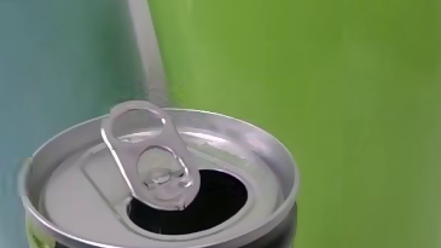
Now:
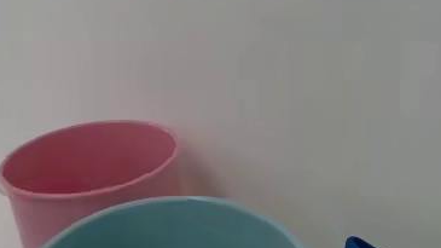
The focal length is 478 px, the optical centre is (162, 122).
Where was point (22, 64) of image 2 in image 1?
out of view
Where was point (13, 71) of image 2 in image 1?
out of view
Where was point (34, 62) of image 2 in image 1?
out of view
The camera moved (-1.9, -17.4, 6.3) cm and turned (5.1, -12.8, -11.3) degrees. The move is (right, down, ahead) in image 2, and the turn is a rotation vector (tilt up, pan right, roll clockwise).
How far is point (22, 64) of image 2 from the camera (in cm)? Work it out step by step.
Match in image 1: out of view, so can't triangulate
Depth by eye ≈ 67.0 cm
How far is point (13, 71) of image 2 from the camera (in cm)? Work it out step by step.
Match in image 1: out of view, so can't triangulate
Depth by eye ≈ 69.4 cm
